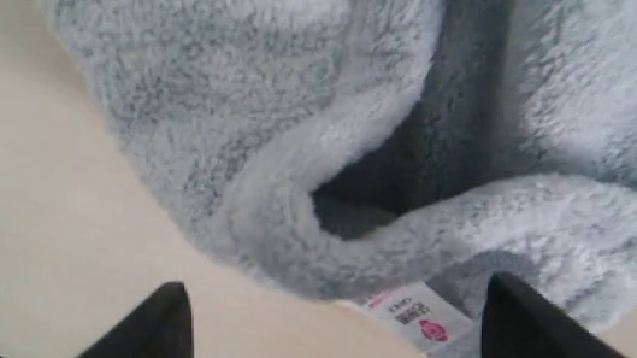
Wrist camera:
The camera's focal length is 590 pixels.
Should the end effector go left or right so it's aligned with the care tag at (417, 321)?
right
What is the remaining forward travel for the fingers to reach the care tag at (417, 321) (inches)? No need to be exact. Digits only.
2
